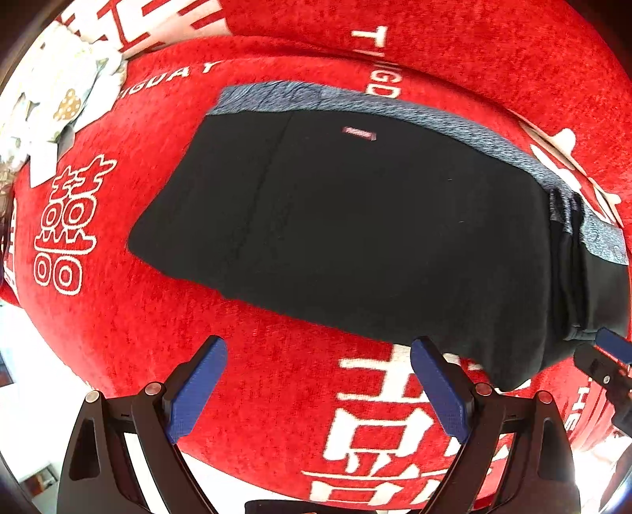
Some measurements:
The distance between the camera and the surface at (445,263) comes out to 5.7 inches.
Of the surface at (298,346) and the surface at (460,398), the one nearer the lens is the surface at (460,398).
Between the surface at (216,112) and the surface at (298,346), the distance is 8.6 inches.
